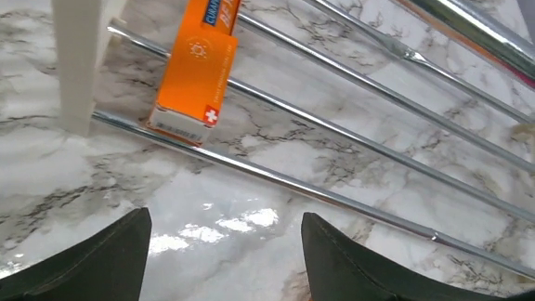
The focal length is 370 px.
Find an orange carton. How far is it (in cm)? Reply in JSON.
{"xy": [187, 107], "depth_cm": 19.7}
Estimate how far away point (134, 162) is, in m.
0.244
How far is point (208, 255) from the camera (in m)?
0.250
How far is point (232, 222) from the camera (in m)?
0.263
